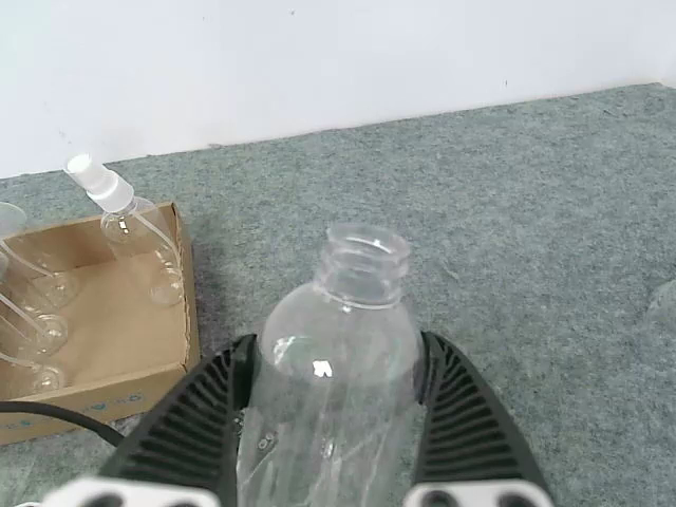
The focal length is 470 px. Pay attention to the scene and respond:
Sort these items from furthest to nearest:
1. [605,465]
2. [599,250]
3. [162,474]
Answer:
[599,250], [605,465], [162,474]

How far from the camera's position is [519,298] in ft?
1.262

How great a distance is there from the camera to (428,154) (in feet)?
1.626

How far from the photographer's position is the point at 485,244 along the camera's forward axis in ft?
1.376

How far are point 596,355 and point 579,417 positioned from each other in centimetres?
5.2

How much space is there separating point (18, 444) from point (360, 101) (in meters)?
0.438

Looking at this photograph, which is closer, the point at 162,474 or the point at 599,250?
the point at 162,474

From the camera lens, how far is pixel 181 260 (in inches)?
14.67

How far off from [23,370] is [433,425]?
1.215 ft

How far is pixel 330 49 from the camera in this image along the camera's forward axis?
1.574 feet

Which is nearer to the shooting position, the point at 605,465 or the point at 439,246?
the point at 605,465

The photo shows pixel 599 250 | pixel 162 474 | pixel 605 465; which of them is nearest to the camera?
pixel 162 474

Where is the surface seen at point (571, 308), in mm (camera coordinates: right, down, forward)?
(176, 42, 376)

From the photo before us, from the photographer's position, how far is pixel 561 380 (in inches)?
13.44

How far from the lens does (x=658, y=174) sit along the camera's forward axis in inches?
18.25

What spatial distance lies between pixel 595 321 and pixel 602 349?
0.023 m

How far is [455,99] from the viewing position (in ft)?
1.832

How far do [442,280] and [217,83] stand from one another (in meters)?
0.297

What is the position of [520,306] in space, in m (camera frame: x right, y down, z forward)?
(0.137, 0.041, 0.380)

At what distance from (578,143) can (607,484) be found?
1.099 ft

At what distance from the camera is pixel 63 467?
0.316 metres

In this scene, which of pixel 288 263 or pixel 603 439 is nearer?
pixel 603 439

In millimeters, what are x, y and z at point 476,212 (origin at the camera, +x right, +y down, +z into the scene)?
(119, -39, 442)
